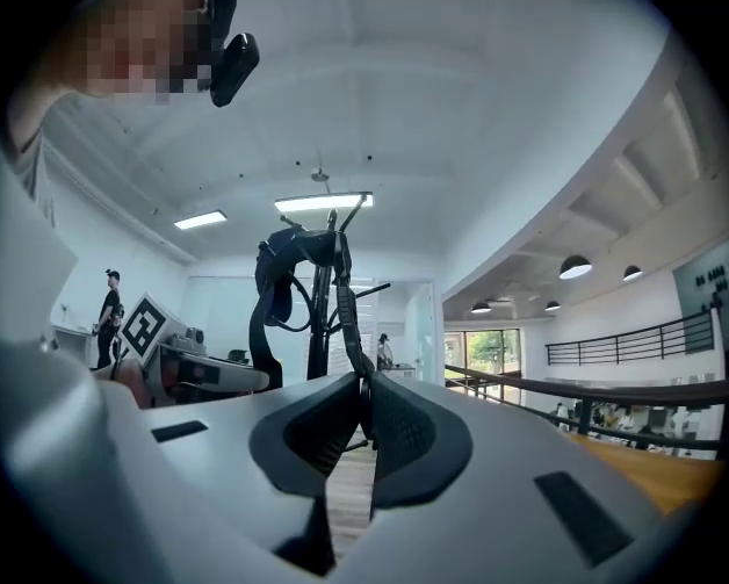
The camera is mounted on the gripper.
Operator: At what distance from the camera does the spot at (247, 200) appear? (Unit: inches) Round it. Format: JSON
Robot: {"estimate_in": 101}
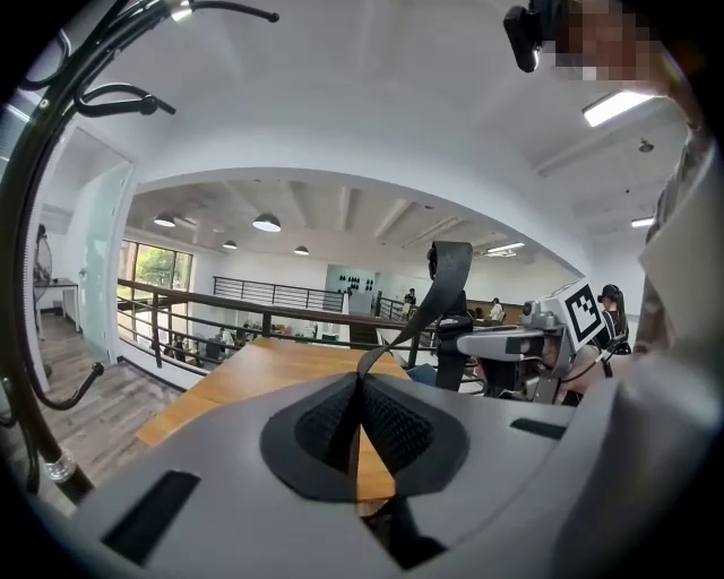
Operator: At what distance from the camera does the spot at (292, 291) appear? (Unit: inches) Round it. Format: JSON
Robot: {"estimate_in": 248}
